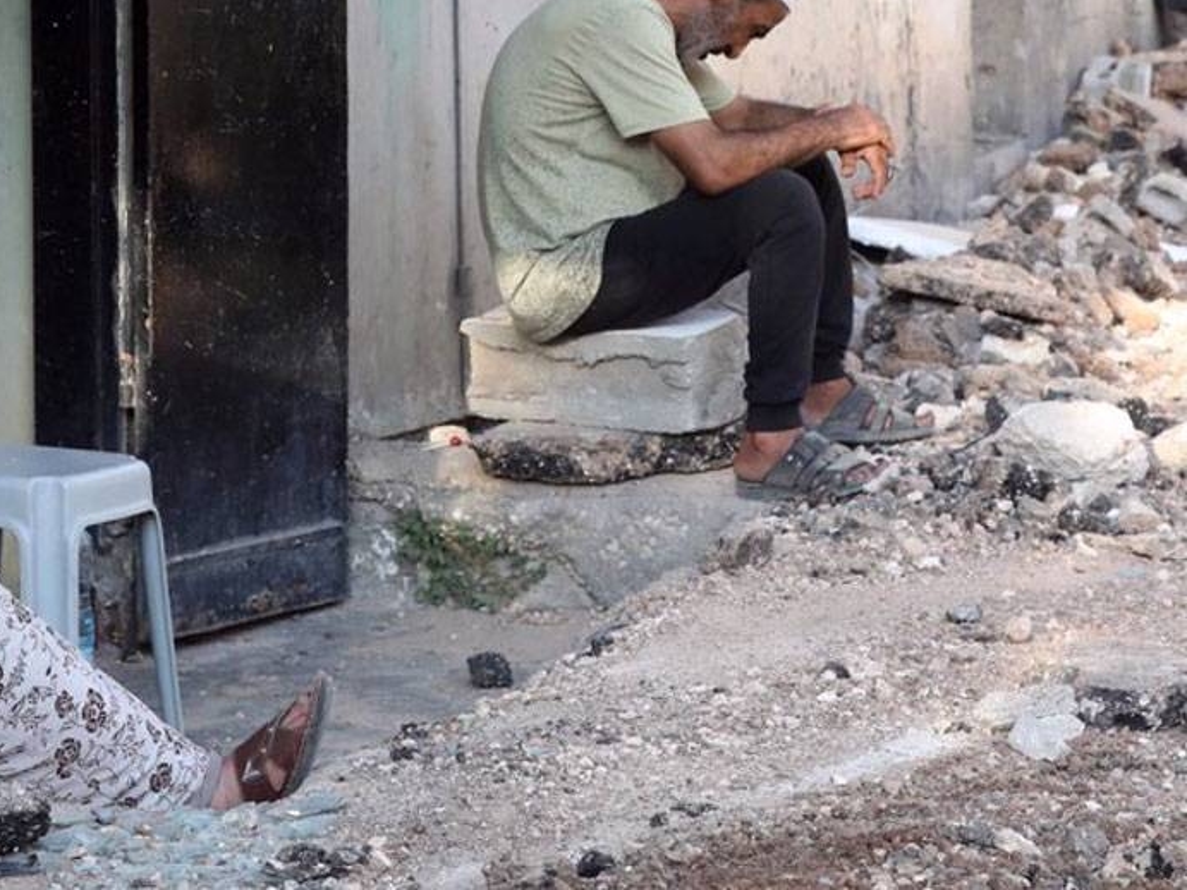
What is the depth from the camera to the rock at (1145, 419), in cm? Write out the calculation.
Edge pixels: (1121, 400), (1163, 430)
Physical size across the view ≈ 12.8 cm
Size in the image = √((1163 - 1121)² + (430 - 400)²) = 52 px
Focal length ≈ 3040 px
Distance = focal length · physical size / size in the image = 3040 · 12.8 / 52 = 748.3 cm
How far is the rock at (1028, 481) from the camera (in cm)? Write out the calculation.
Edge pixels: (1006, 472), (1054, 490)
Physical size across the view ≈ 11.5 cm
Size in the image = √((1054 - 1006)² + (490 - 472)²) = 51 px
Distance = focal length · physical size / size in the image = 3040 · 11.5 / 51 = 685.5 cm
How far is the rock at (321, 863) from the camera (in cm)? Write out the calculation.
Edge pixels: (263, 865), (363, 864)
Physical size across the view ≈ 15.1 cm
Size in the image = √((363 - 263)² + (865 - 864)²) = 100 px
Distance = focal length · physical size / size in the image = 3040 · 15.1 / 100 = 459.0 cm
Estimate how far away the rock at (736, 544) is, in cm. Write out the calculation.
Edge pixels: (707, 554), (775, 541)
Physical size across the view ≈ 15.2 cm
Size in the image = √((775 - 707)² + (554 - 541)²) = 69 px
Distance = focal length · physical size / size in the image = 3040 · 15.2 / 69 = 669.7 cm
